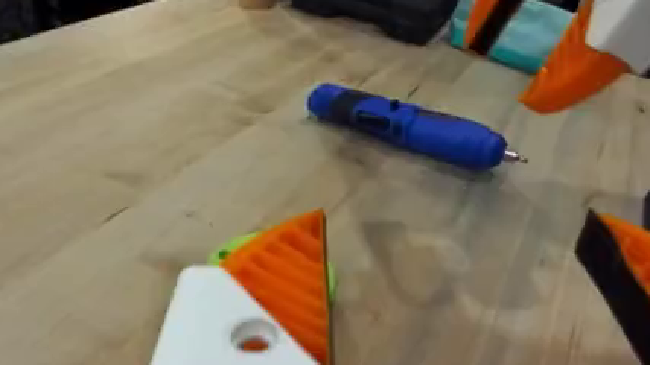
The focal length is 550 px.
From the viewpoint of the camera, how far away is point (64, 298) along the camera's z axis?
0.35m

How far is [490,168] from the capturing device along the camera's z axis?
54.5cm

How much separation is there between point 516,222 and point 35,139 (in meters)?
0.43

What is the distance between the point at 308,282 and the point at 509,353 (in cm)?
27.9

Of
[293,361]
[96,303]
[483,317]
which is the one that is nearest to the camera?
[293,361]

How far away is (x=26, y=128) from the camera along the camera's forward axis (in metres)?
0.50

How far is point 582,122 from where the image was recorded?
0.70 metres

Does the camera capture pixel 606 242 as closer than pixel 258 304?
No

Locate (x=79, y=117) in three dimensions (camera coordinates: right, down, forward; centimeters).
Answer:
(-23.3, -6.1, 53.0)

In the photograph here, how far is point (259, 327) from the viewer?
109 millimetres

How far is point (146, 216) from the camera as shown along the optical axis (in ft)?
1.39

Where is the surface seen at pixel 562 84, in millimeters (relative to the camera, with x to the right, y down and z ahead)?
(126, -52, 297)

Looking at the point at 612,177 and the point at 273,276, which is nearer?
the point at 273,276

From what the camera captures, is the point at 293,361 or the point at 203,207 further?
the point at 203,207

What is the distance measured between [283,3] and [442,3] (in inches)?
10.06

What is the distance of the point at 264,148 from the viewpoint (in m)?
0.53

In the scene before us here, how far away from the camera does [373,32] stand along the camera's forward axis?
866mm

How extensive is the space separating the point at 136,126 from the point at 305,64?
0.27 m

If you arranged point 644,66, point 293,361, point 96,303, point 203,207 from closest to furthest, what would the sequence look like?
point 293,361, point 644,66, point 96,303, point 203,207

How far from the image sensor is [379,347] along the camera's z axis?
13.82 inches

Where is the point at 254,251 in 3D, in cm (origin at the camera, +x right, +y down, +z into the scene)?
(-1.8, 1.8, 14.0)

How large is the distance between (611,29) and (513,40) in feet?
1.92

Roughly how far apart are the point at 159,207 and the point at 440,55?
1.759 ft
